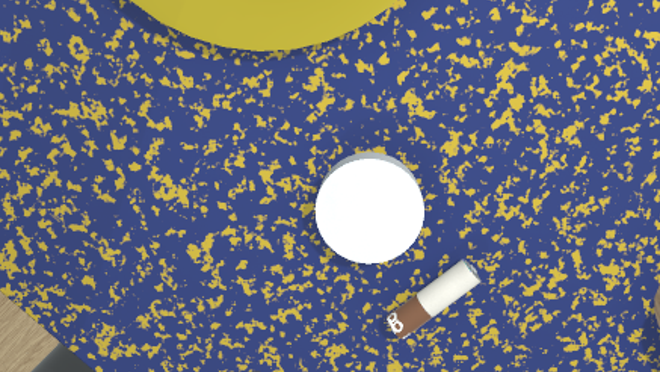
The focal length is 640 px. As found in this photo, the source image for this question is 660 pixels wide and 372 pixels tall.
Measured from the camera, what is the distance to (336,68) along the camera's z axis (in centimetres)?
30.2

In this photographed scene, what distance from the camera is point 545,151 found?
30.6 centimetres

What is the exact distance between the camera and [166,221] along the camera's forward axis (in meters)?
0.326

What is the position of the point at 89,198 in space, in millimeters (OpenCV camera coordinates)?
(-120, 7, 326)

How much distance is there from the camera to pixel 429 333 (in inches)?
13.10

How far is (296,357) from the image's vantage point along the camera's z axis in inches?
13.42

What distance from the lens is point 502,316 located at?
1.076 feet

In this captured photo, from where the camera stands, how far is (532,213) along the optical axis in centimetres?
31.4

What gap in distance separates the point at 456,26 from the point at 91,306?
0.234m

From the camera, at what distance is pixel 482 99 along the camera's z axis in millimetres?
301

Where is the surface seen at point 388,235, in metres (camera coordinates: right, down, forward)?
(0.028, 0.024, 0.304)
